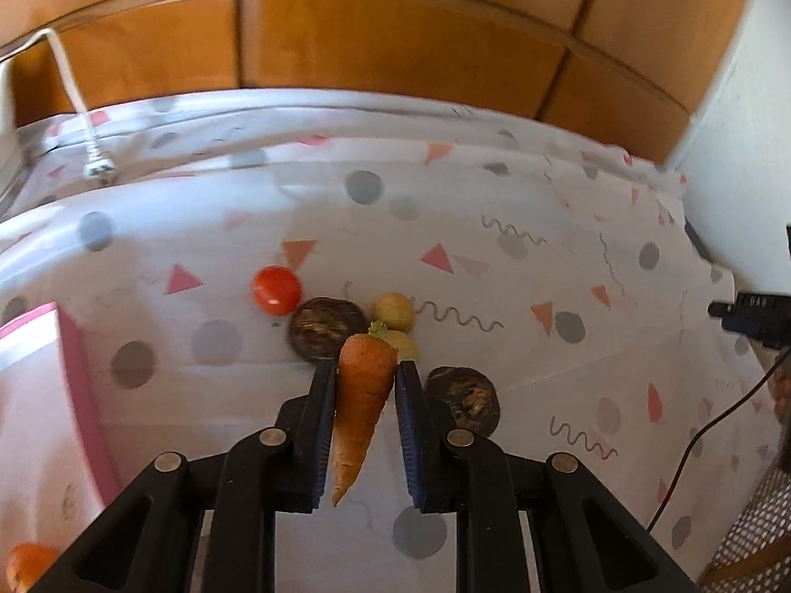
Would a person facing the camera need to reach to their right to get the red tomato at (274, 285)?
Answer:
Yes
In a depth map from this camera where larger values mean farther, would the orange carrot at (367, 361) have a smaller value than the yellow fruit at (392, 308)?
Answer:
Yes
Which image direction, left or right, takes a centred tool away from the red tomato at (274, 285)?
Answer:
Right
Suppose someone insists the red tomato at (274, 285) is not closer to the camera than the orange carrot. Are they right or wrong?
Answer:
Right
